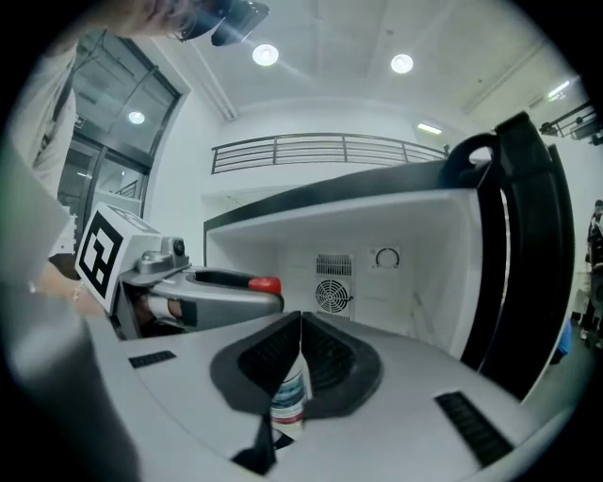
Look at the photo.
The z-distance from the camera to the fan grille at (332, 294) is 32.0 cm.
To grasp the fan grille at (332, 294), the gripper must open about 8.2 cm.
